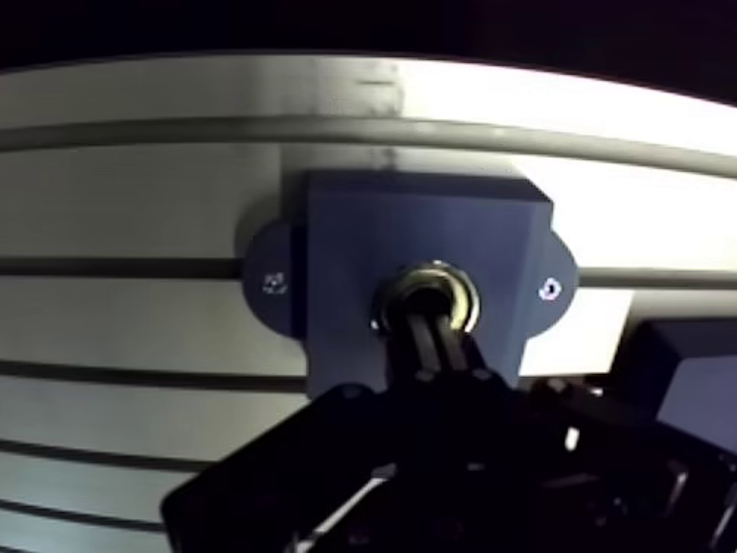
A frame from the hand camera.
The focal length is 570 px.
### How far is the spot at x=112, y=412 from where the picture was taken? A rough figure will do. Don't use digits.
Twenty-two centimetres.

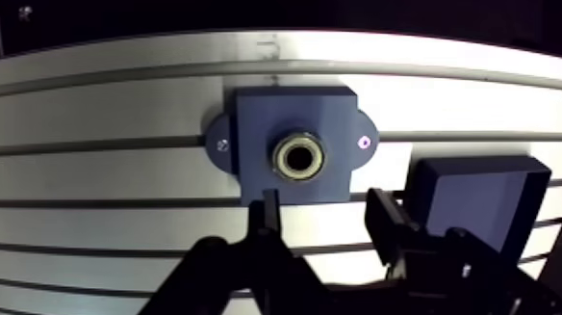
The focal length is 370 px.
### How far is the bearing located at x=297, y=157 from where the picture was taken? A rough figure will do. Don't use digits.
Twenty-three centimetres.

